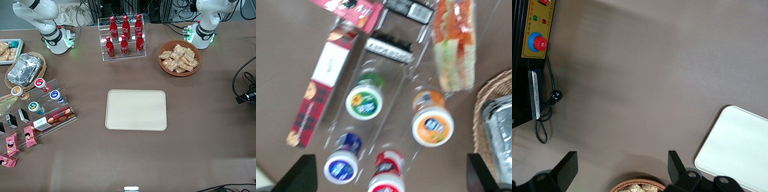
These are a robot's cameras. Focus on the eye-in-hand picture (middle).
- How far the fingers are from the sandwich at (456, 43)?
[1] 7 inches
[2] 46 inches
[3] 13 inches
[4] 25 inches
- 1
